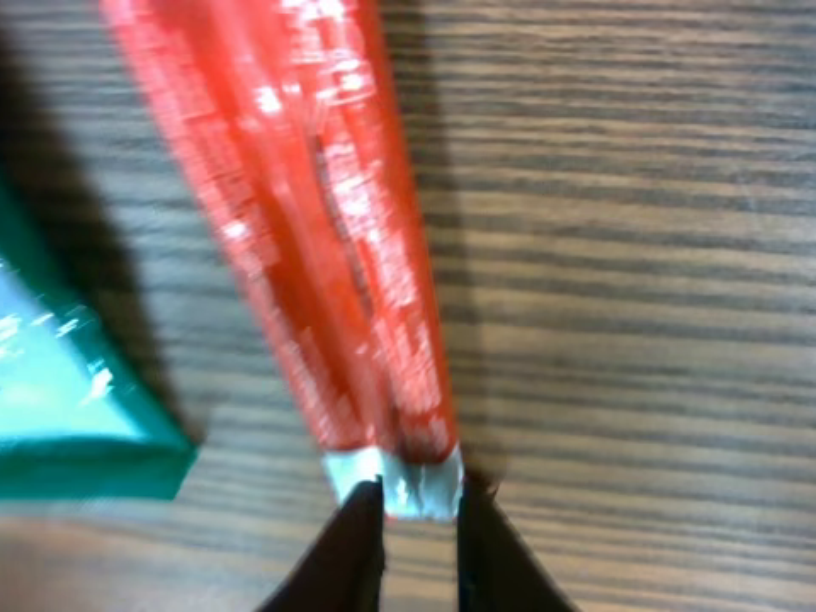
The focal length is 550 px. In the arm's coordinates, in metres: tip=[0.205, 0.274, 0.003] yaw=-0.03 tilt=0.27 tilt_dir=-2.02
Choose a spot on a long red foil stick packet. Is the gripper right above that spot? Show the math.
Long red foil stick packet: pixel (264, 73)
Going straight down, the gripper lands at: (423, 473)
Error right in the image ~ -0.019 m
Error up in the image ~ 0.068 m
Image right, in the arm's axes = (cos(yaw), sin(yaw)) = (cos(-0.03), sin(-0.03)) = (1.000, -0.030)
Image up, in the arm's axes = (-sin(yaw), cos(yaw)) = (0.030, 1.000)
Move = error right * image right + error up * image up = -0.019 * (1.000, -0.030) + 0.068 * (0.030, 1.000) = (-0.017, 0.069) m
Target = tip + move = (0.205, 0.274) + (-0.017, 0.069) = (0.188, 0.343) m
Length of the move = sqrt((-0.017)**2 + 0.069**2) = 0.071 m
Lined up (within 0.02 m)? 0.071 >= 0.02, so no
